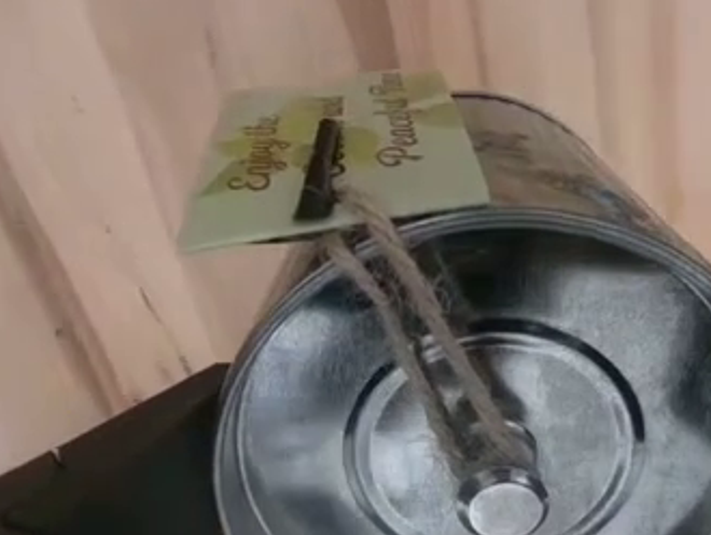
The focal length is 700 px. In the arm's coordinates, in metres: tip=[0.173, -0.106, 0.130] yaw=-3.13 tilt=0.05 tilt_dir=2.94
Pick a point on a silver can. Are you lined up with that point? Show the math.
Silver can: at (503, 462)
Where the gripper would land: (486, 390)
Error right in the picture ≈ 0.000 m
Error up in the picture ≈ 0.002 m
Picture right, in the arm's axes = (cos(yaw), sin(yaw)) = (cos(-3.13), sin(-3.13)) = (-1.000, -0.012)
Picture up, in the arm's axes = (-sin(yaw), cos(yaw)) = (0.012, -1.000)
Move = error right × picture right + error up × picture up = 0.000 × (-1.000, -0.012) + 0.002 × (0.012, -1.000) = (0.000, -0.002) m
Goal = tip + move = (0.173, -0.106) + (0.000, -0.002) = (0.173, -0.108) m
Length of the move = √(0.000² + (-0.002)²) = 0.002 m
Lined up (within 0.02 m)? 0.002 < 0.02, so yes
